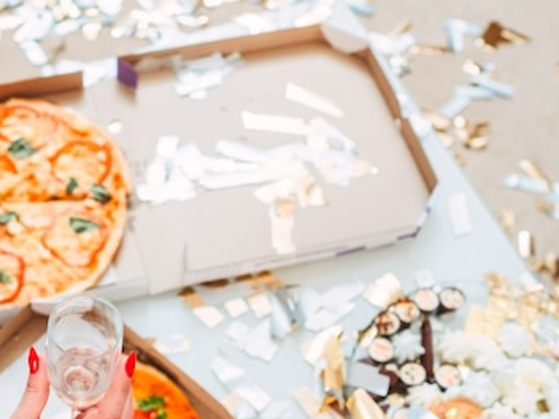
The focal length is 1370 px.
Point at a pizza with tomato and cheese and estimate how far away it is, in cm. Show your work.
Position in the image: (34, 199)
Endpoints: (15, 99), (51, 295)
Span in pixels = √((51 − 15)² + (295 − 99)²) = 199 px
Actual span ≈ 23.6 cm
Depth = focal length × actual span / span in pixels = 1370 × 23.6 / 199 = 162.5 cm
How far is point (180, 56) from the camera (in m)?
1.69
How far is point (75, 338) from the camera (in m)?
1.31
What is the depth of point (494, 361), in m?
1.45
